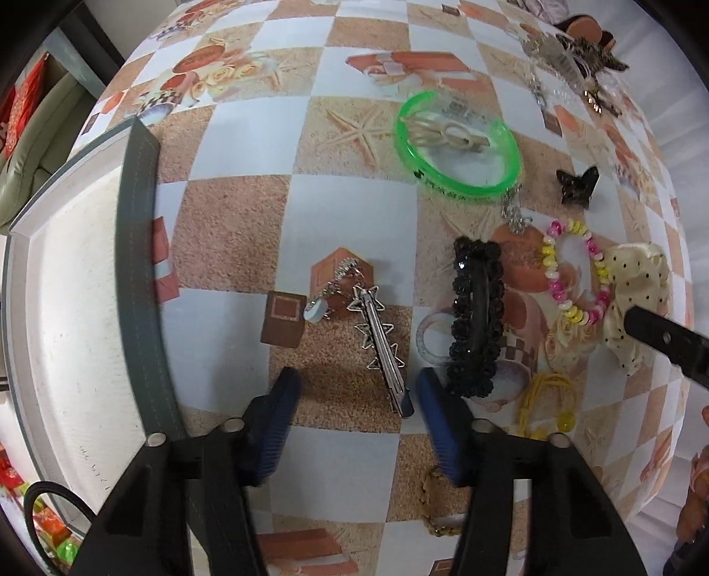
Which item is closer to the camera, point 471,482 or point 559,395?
point 471,482

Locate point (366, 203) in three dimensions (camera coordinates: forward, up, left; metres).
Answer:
(0.132, 0.050, -0.005)

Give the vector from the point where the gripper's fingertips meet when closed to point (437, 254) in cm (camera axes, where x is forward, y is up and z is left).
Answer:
(0.2, 5.9, -4.0)

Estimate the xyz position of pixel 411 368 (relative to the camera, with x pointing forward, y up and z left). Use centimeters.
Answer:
(12.8, -3.2, -2.6)

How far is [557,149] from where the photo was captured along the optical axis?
5.66 inches

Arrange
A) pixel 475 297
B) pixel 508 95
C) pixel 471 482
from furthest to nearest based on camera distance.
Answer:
pixel 508 95
pixel 475 297
pixel 471 482

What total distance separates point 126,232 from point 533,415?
0.248 meters

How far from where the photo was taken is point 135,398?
0.281ft

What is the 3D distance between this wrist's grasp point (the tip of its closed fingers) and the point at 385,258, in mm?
58

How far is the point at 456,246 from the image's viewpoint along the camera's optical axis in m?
0.127

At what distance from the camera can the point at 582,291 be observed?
0.450 feet

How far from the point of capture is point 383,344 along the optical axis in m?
0.123

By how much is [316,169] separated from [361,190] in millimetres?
27

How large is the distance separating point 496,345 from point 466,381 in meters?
0.023

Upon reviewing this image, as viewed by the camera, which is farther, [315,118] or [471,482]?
[315,118]

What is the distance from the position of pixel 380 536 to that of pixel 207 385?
0.136 metres

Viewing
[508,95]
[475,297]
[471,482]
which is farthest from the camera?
[508,95]

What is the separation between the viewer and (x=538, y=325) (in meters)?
0.133

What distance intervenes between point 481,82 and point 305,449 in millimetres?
274

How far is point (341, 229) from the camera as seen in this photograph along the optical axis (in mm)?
131

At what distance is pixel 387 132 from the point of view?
0.445 ft

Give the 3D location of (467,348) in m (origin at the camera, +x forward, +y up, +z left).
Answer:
(0.122, -0.021, -0.052)

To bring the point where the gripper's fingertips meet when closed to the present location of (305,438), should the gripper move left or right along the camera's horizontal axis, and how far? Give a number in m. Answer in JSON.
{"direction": "left", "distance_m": 0.026}

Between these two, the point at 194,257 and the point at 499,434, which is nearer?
the point at 499,434

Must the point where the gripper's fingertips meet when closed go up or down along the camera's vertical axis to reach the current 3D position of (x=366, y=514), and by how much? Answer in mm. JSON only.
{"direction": "down", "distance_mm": 86}

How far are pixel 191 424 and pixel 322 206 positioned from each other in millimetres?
138

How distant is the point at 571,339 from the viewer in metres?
0.135
